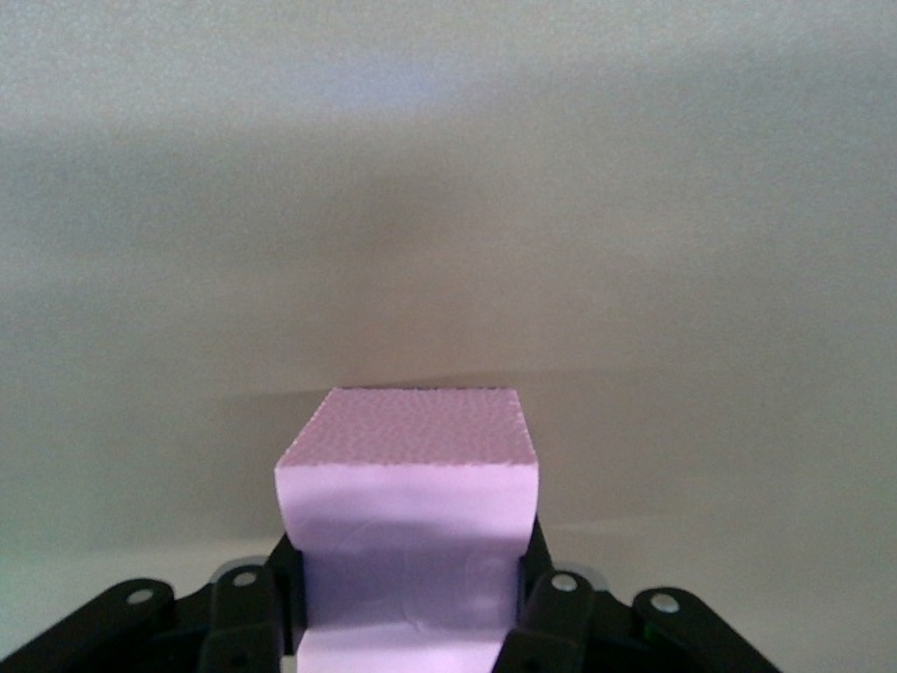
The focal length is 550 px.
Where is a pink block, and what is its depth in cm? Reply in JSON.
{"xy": [409, 487], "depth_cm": 11.8}
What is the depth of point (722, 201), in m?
0.143
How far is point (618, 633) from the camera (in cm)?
10.6
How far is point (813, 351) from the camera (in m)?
0.165
